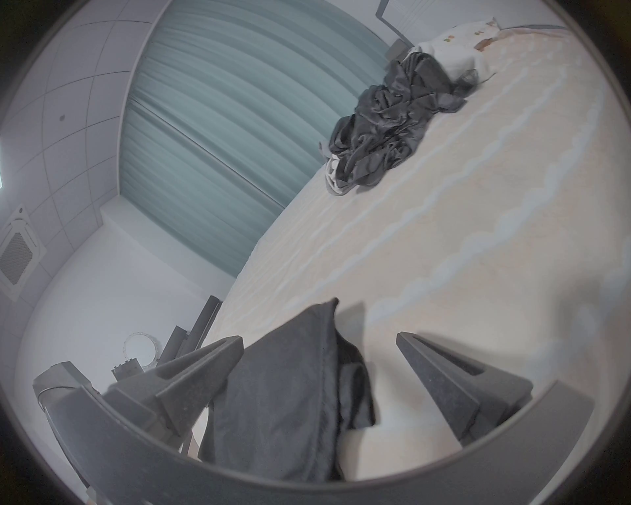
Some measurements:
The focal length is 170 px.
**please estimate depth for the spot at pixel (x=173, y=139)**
126.3 cm.

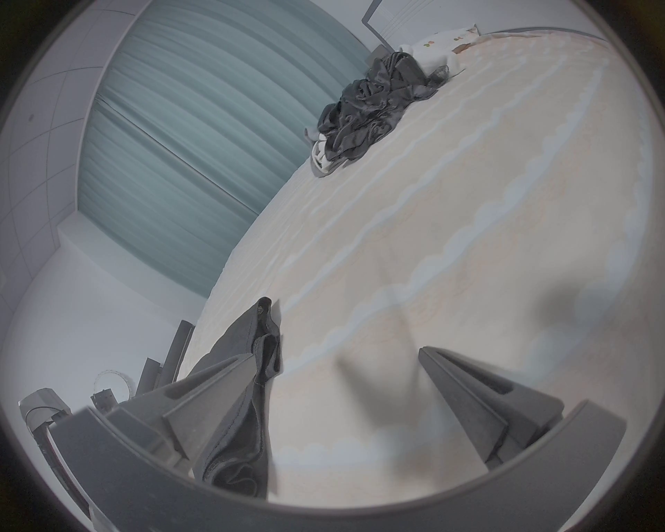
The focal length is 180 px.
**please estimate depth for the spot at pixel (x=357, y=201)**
21.5 cm.

